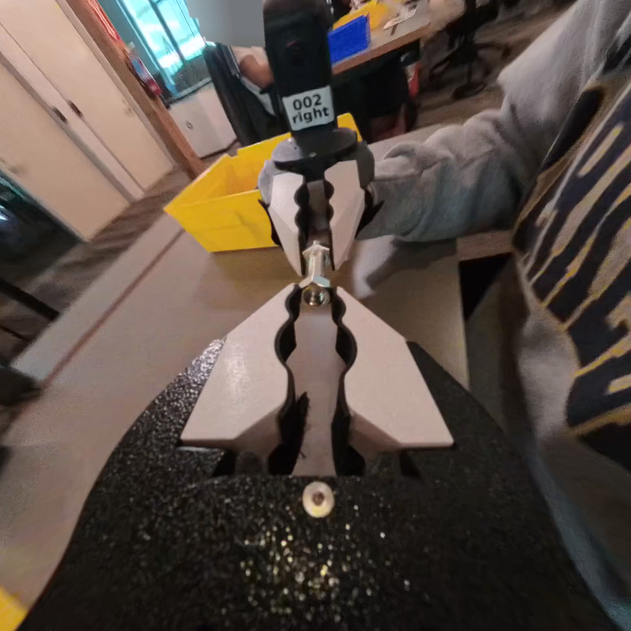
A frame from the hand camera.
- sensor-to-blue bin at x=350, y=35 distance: 132.3cm.
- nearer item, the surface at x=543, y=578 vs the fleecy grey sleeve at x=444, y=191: The surface at x=543, y=578.
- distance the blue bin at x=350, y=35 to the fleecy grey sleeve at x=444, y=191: 163.9cm.
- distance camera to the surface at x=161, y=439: 6.3cm.
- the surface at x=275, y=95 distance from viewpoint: 164.8cm.
